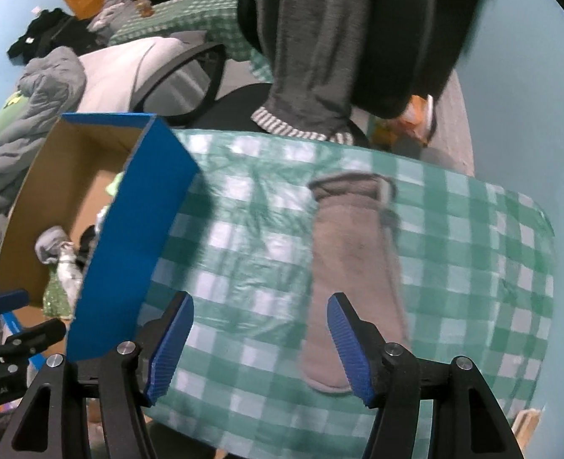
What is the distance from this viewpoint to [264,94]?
618 mm

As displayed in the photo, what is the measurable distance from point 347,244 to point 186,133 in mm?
266

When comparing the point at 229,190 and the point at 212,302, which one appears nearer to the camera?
the point at 212,302

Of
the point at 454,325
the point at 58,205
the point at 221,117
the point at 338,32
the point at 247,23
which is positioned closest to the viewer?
the point at 454,325

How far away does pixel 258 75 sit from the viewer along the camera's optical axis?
1267 millimetres

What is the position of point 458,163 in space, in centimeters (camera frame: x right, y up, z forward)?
(49.3, 18.2, 58.2)

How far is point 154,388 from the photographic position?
0.06m

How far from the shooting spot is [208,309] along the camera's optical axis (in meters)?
0.26

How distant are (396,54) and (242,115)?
40.1 cm

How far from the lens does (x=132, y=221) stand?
0.22 m

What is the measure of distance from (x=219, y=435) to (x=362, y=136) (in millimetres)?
604

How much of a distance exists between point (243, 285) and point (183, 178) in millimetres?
144

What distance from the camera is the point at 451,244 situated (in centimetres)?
25.3

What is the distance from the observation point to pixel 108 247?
0.632ft

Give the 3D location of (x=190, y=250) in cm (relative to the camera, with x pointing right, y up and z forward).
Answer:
(-10.5, -2.4, 28.3)

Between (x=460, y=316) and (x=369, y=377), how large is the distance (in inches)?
9.68

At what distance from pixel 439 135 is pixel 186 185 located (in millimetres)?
988

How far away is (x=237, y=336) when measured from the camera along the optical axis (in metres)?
0.25

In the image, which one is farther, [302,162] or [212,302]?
[302,162]

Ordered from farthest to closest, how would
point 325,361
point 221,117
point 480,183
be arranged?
1. point 221,117
2. point 480,183
3. point 325,361

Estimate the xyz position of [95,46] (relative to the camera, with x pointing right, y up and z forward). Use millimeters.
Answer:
(-1326, 1371, 1160)

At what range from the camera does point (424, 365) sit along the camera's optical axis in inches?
2.74

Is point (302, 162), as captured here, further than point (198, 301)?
Yes
